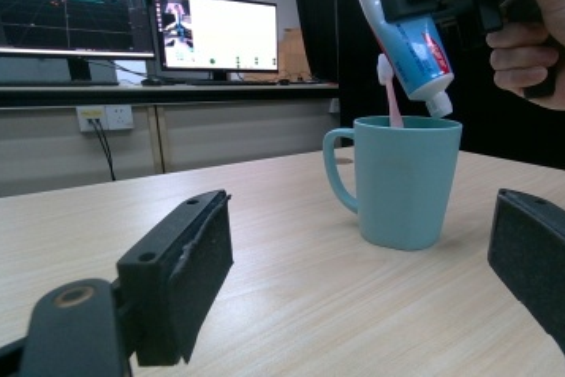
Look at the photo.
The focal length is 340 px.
Question: Which way should the tube slide to get closer to the centre of the photo, right or left?
Answer: Left.

Question: Does the tube lie within pixel columns width / 2 to width?
Answer: Yes.

Question: If you convert top-origin pixel y to y-up coordinates using y' = height - y, which has the smaller y', the tube or the cup?
Answer: The cup.

